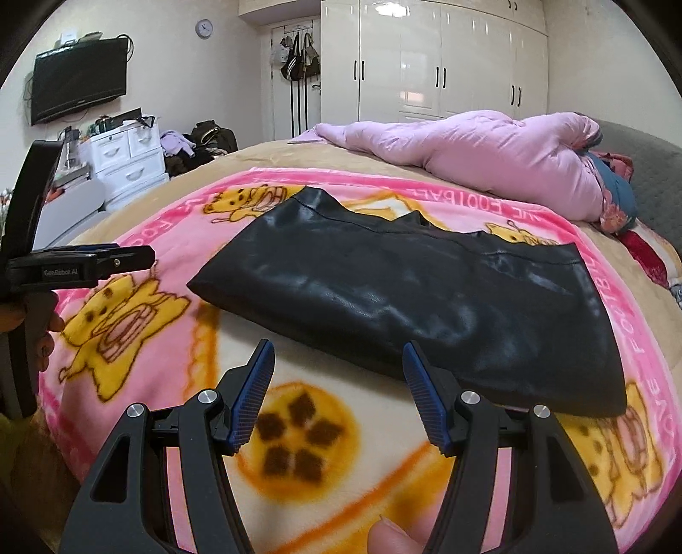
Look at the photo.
Tell me how far it is between point [401, 232] and point [137, 381]. In cm, please. Reply in plain English. Answer: Between point [401, 232] and point [137, 381], the distance is 35.2 cm.
Tell me the distance from the camera to point [418, 366]. In cm, please. Reply in plain English. Answer: Point [418, 366] lies at roughly 9.1 cm from the camera.
For this photo, is point [371, 475] or point [137, 381] closer to the camera? Reply in plain English. Answer: Measured from the camera, the closer of point [371, 475] and point [137, 381] is point [371, 475].
